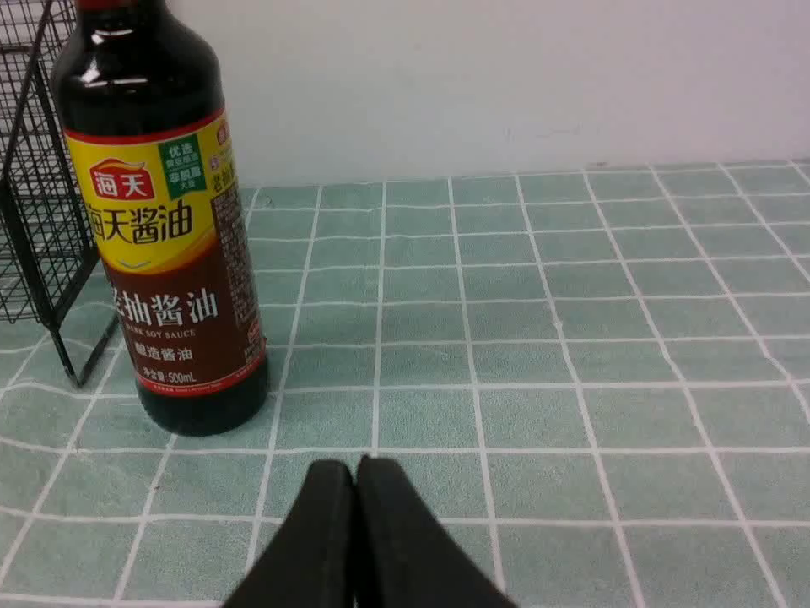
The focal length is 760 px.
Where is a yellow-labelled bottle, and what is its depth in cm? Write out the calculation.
Location: (164, 219)
Endpoints: (92, 227), (240, 200)
Size in the image = √((240 − 92)² + (227 − 200)²) = 150 px
Physical size ≈ 5.6 cm
Distance = focal length × physical size / size in the image = 760 × 5.6 / 150 = 28.4 cm
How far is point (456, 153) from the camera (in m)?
0.56
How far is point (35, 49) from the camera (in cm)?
36.3
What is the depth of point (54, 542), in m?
0.31
